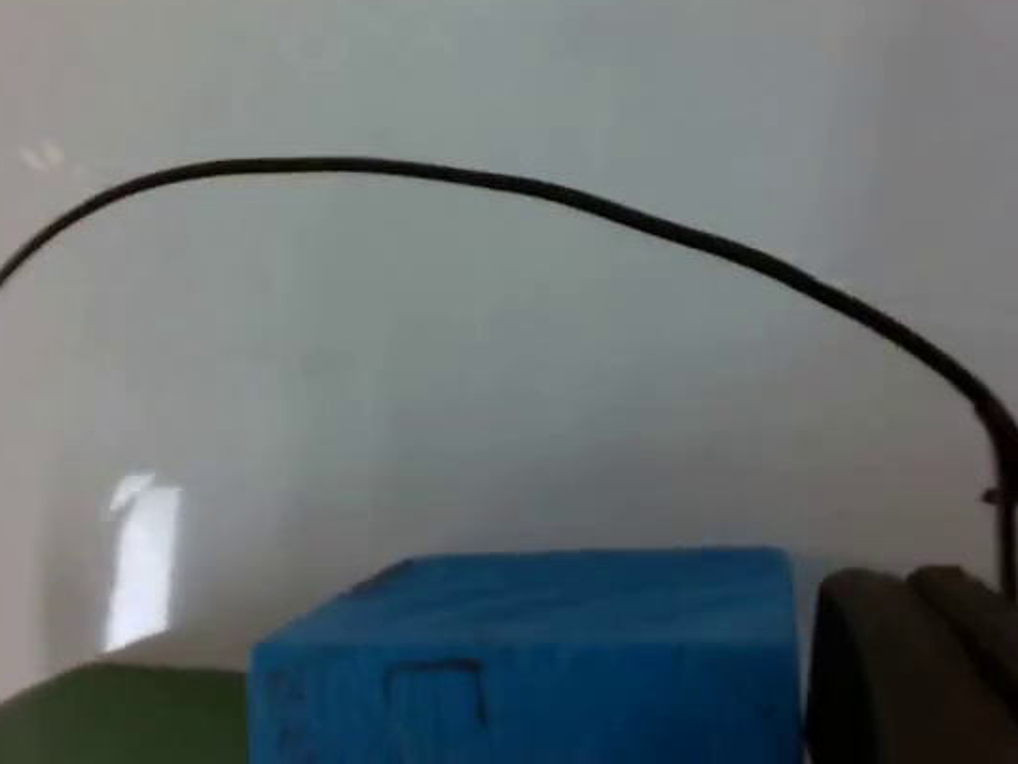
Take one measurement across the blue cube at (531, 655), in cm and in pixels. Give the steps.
Actual size ~ 4.8 cm
Edges: (253, 655), (797, 655)
Apparent size = 797 - 253 = 544 px
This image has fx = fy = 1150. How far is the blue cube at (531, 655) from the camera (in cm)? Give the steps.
Distance from the camera = focal length * actual size / apparent size = 1150 * 4.8 / 544 = 10.1 cm
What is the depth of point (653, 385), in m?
0.150
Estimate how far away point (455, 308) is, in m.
0.157
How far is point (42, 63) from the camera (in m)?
0.177
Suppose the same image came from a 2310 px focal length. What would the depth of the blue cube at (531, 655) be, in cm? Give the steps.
Distance from the camera = focal length * actual size / apparent size = 2310 * 4.8 / 544 = 20.4 cm
